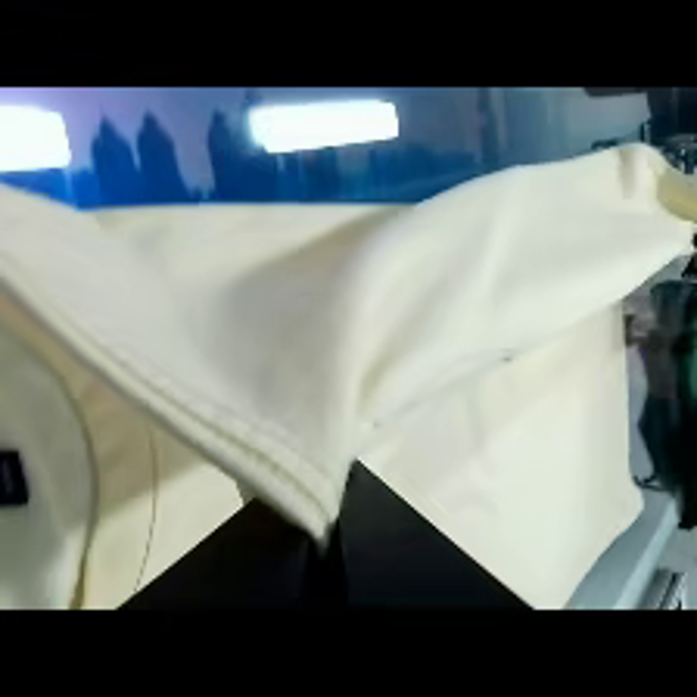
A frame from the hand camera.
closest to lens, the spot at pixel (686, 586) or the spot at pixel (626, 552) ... the spot at pixel (626, 552)
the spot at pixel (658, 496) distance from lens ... 88.4 centimeters
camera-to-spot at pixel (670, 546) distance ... 94.0 centimeters
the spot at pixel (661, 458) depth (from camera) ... 88.5 centimeters
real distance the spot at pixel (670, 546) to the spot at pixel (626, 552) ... 18.0 centimeters
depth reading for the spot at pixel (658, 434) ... 86.5 centimeters
